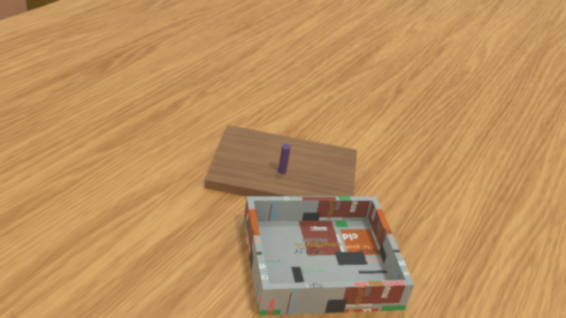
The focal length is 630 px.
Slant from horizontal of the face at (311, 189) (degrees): 0 deg
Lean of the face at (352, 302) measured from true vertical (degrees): 0 deg
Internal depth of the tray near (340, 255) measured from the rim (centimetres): 2 cm
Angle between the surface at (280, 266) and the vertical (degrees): 90 deg
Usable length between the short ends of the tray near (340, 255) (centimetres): 8 cm
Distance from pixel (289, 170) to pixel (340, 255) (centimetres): 9 cm
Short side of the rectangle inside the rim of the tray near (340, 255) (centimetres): 7 cm
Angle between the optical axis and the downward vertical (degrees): 55 deg
